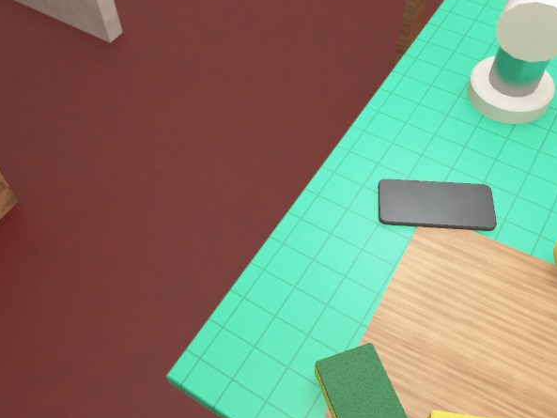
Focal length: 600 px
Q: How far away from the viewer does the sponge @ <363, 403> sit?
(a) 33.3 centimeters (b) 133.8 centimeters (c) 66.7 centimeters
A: (c)
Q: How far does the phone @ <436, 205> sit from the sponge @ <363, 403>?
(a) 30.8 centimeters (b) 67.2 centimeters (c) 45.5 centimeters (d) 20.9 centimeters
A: (a)
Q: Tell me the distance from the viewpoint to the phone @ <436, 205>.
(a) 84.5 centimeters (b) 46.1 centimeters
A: (a)
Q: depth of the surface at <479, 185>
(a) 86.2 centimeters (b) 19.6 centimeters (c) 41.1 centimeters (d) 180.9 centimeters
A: (a)
